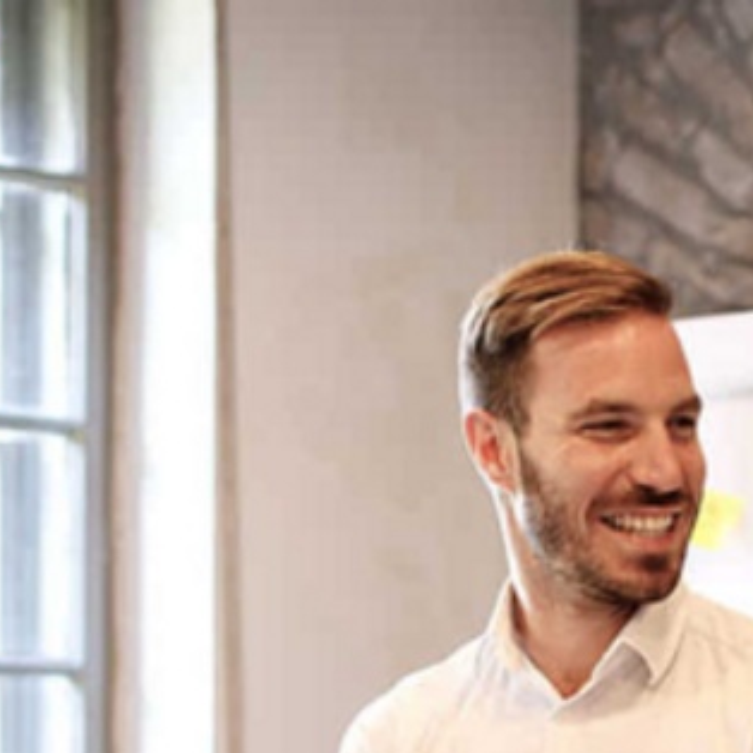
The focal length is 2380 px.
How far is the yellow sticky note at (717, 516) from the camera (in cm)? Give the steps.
Endpoints: (726, 493), (709, 549)
Physical size ≈ 8.8 cm
Size in the image = √((726 - 709)² + (549 - 493)²) = 59 px
Depth = focal length · physical size / size in the image = 2380 · 8.8 / 59 = 355.0 cm
